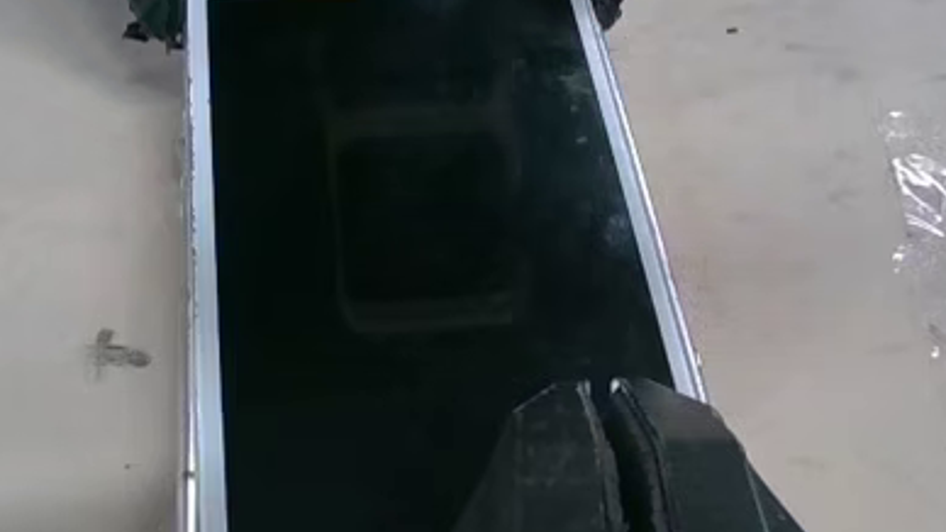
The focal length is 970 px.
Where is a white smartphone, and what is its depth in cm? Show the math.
Pixel: (427, 237)
Edge pixels: (192, 352), (687, 344)
Apparent size = √((687 - 192)² + (352 - 344)²) = 495 px
Actual size ≈ 5.5 cm
Distance = focal length · actual size / apparent size = 970 · 5.5 / 495 = 10.8 cm
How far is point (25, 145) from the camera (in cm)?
12.6
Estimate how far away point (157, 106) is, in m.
0.131
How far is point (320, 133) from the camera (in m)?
0.121
